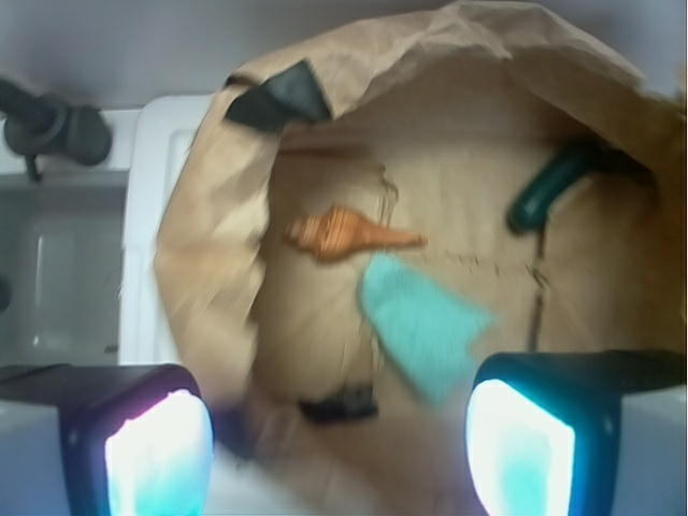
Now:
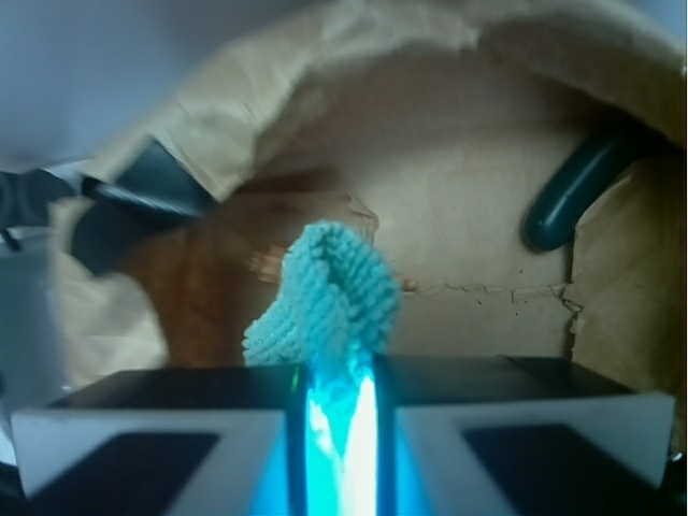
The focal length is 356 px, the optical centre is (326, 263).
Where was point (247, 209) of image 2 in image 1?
[290, 170]
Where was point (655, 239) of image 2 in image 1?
[603, 235]
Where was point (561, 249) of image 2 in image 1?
[535, 235]
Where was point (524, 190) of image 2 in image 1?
[510, 188]
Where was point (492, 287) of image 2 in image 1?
[481, 259]
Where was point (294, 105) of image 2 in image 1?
[399, 65]
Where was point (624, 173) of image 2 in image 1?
[584, 180]
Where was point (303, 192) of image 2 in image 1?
[341, 163]
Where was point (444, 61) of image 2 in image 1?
[472, 77]
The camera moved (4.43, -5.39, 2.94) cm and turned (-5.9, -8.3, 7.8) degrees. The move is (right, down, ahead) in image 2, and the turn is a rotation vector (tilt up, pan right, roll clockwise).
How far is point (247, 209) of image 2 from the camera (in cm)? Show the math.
In image 1: (290, 170)
Lens distortion: small
Corrected for the turn = (290, 170) rotated by (5.9, 8.3, -7.8) degrees = (326, 133)
Disparity in x = 326 − 247 = 79 px
Pixels from centre = 326 − 326 = 0 px
Depth = (focal length × move right − pixels from centre × move ahead) / disparity = (356 × 4.43 − 0 × 2.94) / 79 = (1577.08 − 0) / 79 = 1577.08 / 79 = 20.0 cm
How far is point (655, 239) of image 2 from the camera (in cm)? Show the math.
In image 1: (603, 235)
Lens distortion: too large to triangulate
Depth ≈ 15.9 cm
